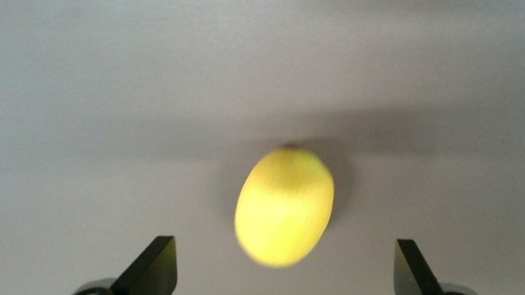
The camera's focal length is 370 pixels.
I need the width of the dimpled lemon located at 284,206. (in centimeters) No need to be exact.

About 6 centimeters, judging by the image.

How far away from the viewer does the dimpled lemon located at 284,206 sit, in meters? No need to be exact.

About 0.23 meters from the camera.

